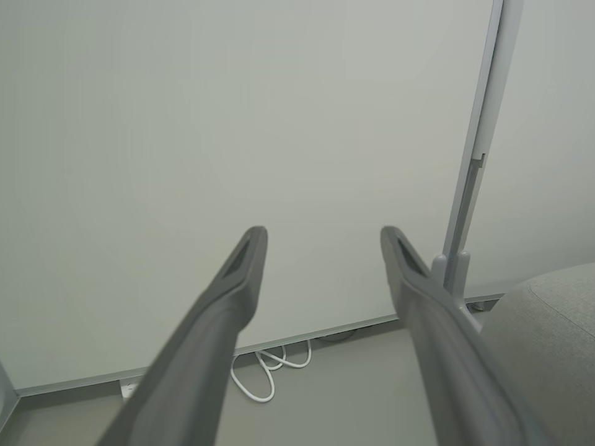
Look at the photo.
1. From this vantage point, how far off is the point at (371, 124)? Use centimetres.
56.2 centimetres.
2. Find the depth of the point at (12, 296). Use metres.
0.540 metres.
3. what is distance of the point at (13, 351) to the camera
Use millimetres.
578 millimetres.
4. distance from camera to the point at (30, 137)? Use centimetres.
45.8 centimetres.
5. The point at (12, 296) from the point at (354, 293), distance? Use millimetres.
640 millimetres.
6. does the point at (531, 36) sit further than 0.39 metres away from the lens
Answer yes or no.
Yes.
